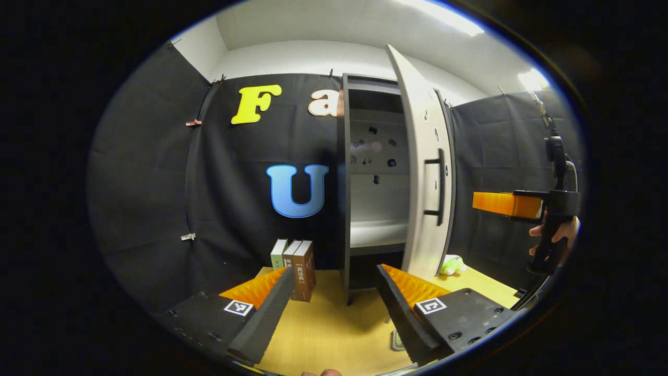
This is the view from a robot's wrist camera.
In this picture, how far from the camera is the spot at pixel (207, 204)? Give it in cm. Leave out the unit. 70
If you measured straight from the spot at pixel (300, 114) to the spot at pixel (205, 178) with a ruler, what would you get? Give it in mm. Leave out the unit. 665
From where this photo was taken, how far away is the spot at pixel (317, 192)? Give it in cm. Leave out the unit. 87
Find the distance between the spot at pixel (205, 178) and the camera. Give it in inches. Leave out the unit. 28
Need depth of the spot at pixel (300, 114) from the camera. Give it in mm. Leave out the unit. 847
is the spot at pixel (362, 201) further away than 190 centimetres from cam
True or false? false
